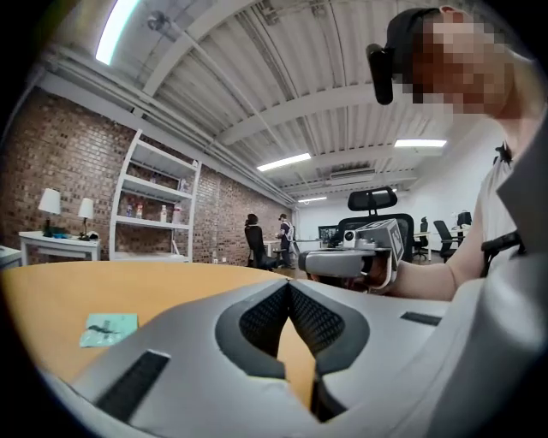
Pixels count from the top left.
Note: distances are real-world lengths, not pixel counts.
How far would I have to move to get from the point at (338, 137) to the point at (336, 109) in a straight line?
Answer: approx. 69 centimetres
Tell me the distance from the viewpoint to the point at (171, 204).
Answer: approx. 156 centimetres
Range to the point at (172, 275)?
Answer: approx. 39 centimetres
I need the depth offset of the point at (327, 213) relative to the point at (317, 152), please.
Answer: approx. 152 centimetres
